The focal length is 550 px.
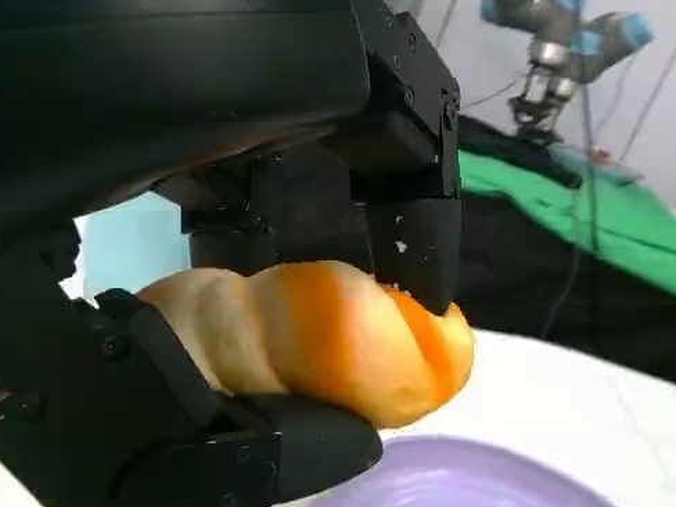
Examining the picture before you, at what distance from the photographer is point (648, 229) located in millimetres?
808

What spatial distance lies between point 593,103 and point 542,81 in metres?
0.960

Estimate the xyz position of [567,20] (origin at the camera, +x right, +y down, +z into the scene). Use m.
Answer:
(0.424, -0.434, 0.977)

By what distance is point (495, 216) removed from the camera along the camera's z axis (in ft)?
2.235

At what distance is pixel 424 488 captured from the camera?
0.894 feet

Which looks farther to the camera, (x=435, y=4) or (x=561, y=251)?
(x=435, y=4)

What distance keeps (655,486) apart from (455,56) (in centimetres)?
174.2

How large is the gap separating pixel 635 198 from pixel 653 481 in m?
0.938

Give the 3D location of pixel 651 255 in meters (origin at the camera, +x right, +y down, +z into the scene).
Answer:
(0.401, 0.002, 0.667)

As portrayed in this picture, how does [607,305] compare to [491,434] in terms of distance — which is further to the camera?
[607,305]

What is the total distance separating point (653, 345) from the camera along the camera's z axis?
69.1 cm

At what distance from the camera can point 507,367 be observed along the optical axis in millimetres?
463

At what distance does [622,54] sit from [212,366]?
131.8cm

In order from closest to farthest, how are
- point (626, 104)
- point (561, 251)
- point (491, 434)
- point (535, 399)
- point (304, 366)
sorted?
point (304, 366)
point (491, 434)
point (535, 399)
point (561, 251)
point (626, 104)

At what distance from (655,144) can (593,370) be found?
1.679 meters

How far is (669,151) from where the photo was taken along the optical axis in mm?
1845

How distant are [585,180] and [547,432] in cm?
80.2

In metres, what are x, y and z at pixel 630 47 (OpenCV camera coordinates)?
(0.637, -0.451, 1.138)

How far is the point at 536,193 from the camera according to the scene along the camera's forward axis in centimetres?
74.8

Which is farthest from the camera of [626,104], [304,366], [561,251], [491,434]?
[626,104]

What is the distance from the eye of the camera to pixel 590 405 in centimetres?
44.5

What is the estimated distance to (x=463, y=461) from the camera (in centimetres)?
28.6
